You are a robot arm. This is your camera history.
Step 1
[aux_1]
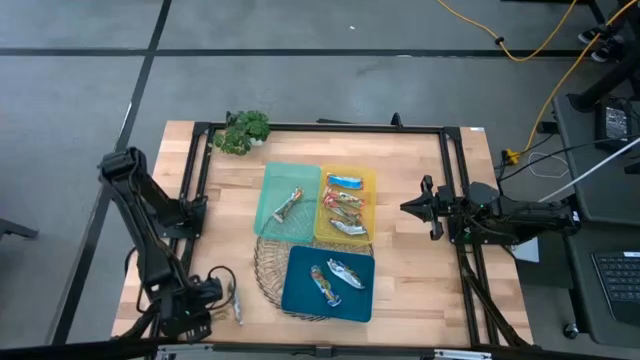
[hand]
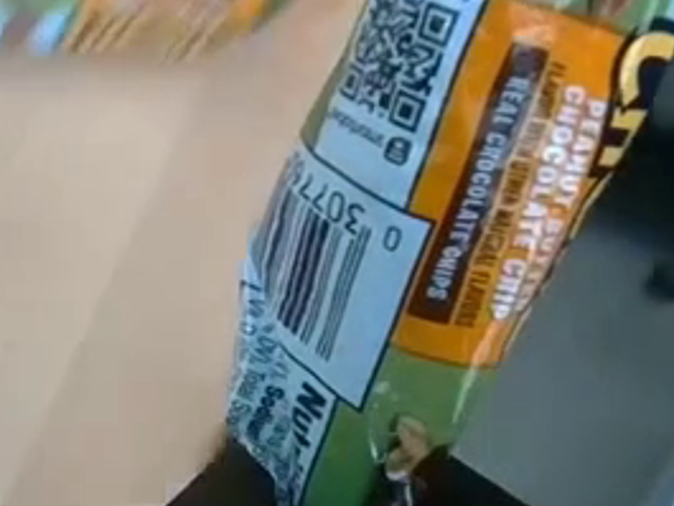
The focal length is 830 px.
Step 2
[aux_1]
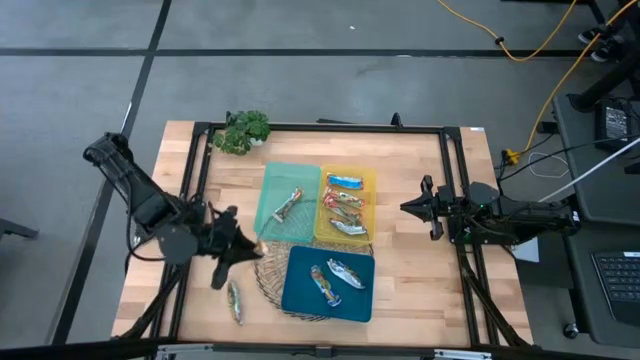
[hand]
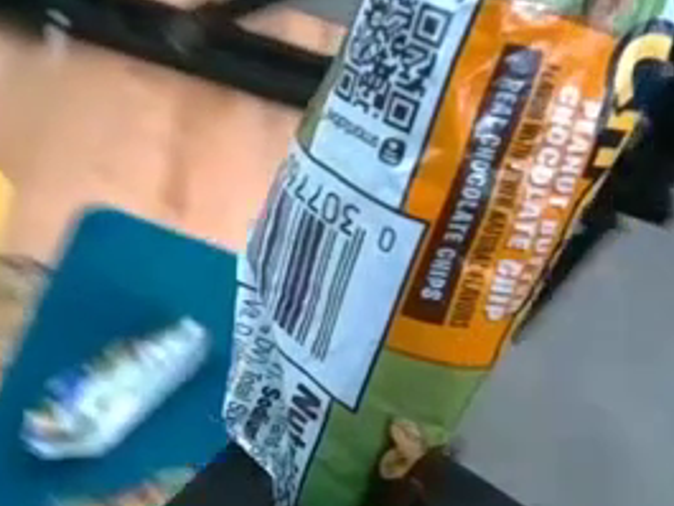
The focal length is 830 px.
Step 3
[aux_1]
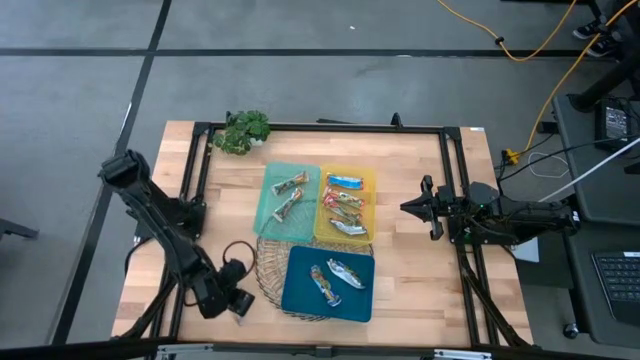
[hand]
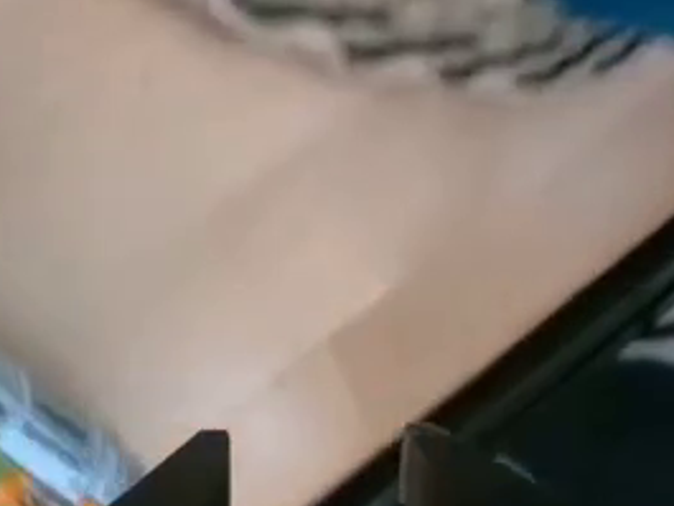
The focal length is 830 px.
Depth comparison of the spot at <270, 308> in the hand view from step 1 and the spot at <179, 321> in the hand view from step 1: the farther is the spot at <179, 321> in the hand view from step 1.
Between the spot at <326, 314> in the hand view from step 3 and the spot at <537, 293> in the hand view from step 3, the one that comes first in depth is the spot at <326, 314> in the hand view from step 3.
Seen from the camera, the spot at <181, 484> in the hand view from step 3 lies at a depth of 0.083 m.
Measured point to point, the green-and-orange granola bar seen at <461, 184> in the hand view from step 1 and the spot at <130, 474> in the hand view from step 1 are 0.144 m apart.
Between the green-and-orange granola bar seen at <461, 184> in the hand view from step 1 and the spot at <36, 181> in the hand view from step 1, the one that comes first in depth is the green-and-orange granola bar seen at <461, 184> in the hand view from step 1.
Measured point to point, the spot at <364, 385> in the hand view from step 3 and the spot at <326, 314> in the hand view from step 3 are 0.027 m apart.
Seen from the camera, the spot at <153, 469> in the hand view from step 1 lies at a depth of 0.197 m.
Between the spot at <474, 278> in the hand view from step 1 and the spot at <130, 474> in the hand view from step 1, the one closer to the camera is the spot at <474, 278> in the hand view from step 1.
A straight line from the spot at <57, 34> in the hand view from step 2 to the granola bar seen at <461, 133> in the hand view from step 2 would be 0.701 m long.
